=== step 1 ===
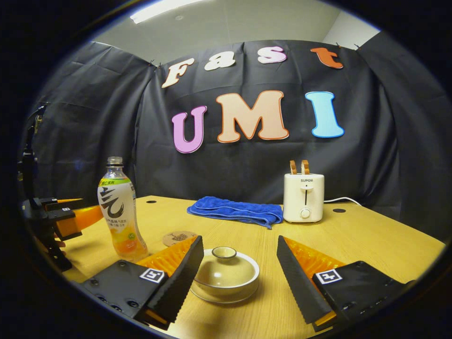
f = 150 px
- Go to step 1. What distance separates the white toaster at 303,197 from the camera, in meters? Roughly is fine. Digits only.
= 0.40
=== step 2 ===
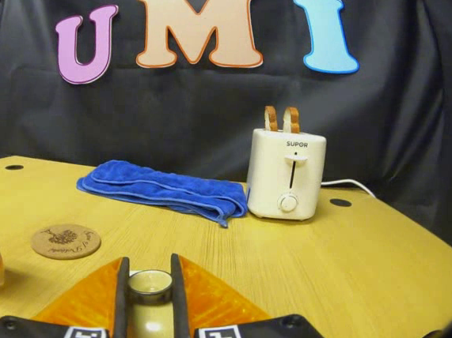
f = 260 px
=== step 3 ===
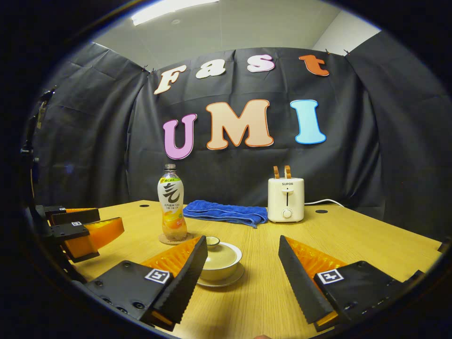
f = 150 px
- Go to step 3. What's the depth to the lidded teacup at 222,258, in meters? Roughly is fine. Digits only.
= 0.18
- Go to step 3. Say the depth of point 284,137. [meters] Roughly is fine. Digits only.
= 0.78
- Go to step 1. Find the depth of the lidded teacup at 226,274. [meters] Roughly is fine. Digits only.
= 0.12
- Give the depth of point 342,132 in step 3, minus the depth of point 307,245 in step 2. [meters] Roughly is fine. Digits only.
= 0.25
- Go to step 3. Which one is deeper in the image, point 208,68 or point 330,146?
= point 208,68
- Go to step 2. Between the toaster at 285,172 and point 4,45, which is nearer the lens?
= toaster at 285,172
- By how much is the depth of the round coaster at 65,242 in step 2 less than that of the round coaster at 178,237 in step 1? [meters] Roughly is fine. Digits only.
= 0.06
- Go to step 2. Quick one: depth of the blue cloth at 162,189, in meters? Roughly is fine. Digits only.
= 0.49
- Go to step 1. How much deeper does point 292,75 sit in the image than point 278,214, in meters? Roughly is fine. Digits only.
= 0.28
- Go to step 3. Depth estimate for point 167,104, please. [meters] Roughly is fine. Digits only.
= 1.03
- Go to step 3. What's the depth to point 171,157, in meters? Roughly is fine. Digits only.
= 0.96
